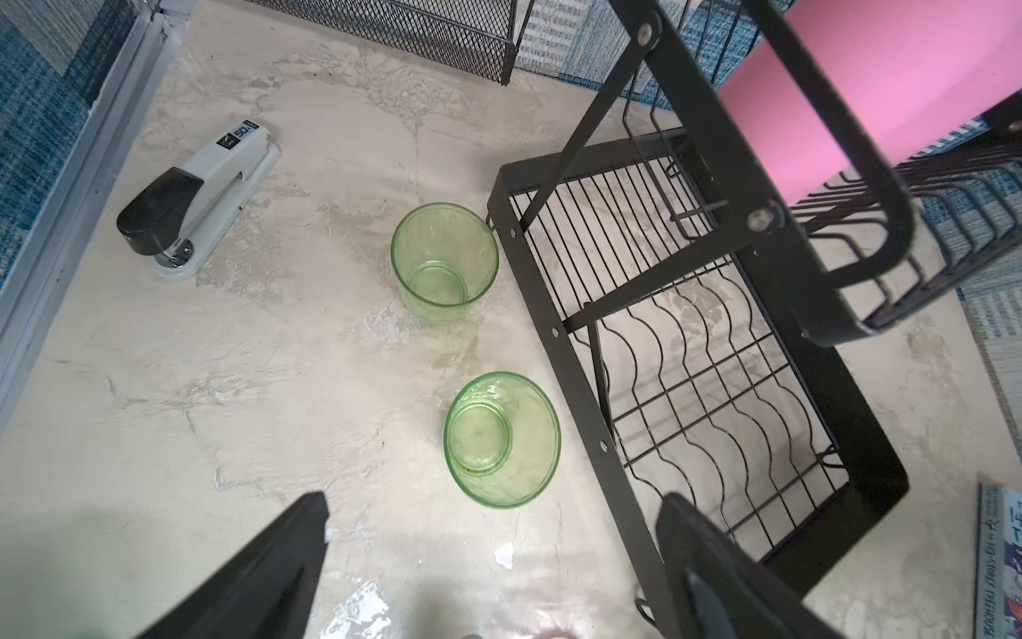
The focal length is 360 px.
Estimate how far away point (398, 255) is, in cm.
28.0
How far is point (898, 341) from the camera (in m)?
0.492
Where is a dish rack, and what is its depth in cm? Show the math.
Position in the image: (725, 420)
Edges: (493, 188), (868, 407)
Size in pixels = sqrt((868 - 493)^2 + (407 - 188)^2) = 434 px
Actual size ≈ 43.3 cm
Depth = focal length * actual size / size in pixels = 360 * 43.3 / 434 = 35.9 cm
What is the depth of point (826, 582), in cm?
36.1
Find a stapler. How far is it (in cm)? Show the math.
Position in the image: (175, 220)
Edges: (145, 255), (268, 134)
Size in pixels = sqrt((268 - 145)^2 + (255 - 134)^2) = 173 px
Actual size ≈ 14.4 cm
Depth = focal length * actual size / size in pixels = 360 * 14.4 / 173 = 30.0 cm
